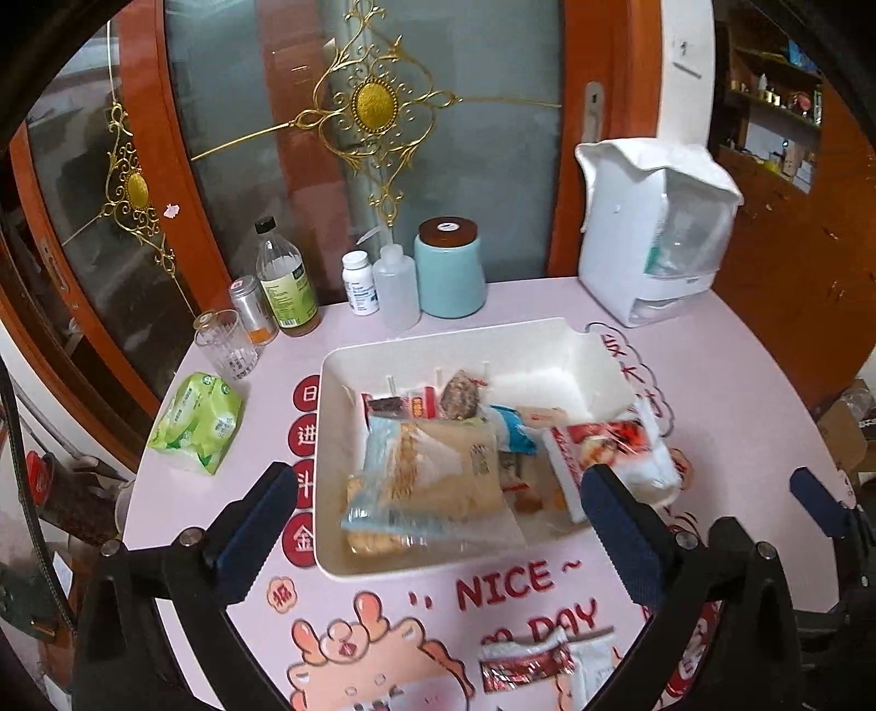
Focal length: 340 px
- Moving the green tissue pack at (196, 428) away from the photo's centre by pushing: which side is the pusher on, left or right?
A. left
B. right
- B
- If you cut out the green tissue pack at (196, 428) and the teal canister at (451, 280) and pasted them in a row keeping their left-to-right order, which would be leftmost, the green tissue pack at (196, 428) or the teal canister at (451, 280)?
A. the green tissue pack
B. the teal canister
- A
